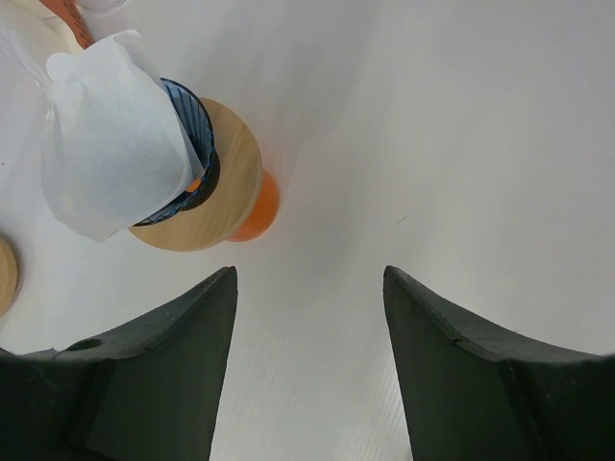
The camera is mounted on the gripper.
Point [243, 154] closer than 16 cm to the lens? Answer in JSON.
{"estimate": false}

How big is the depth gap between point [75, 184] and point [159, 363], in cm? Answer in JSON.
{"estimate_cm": 11.5}

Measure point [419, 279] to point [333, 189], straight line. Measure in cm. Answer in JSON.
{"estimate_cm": 13.0}

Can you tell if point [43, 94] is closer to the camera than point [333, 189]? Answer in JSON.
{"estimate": false}

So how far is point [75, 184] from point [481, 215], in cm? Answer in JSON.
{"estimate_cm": 34.9}

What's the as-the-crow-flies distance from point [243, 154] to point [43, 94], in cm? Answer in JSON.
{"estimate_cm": 38.1}

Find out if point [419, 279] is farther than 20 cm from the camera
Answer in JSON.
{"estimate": true}

